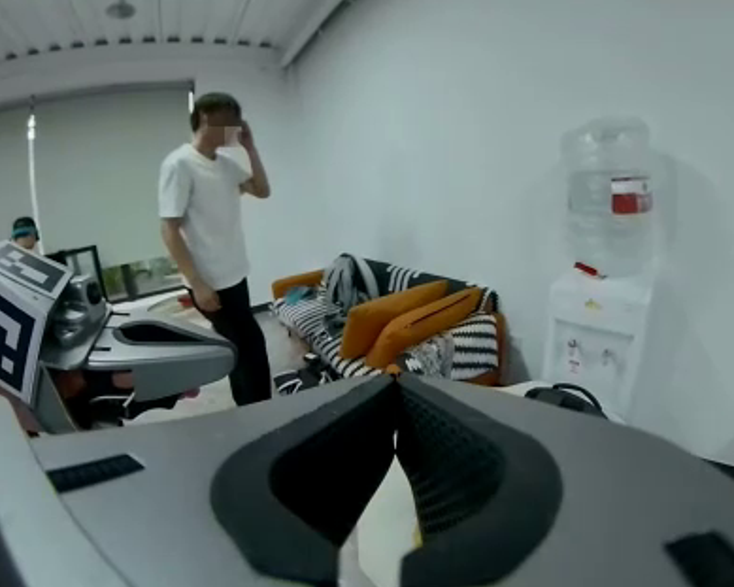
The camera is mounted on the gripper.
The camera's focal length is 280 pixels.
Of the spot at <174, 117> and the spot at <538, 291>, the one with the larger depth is the spot at <174, 117>.
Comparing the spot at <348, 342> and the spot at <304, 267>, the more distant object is the spot at <304, 267>.
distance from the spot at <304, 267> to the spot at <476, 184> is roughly 2.31 meters
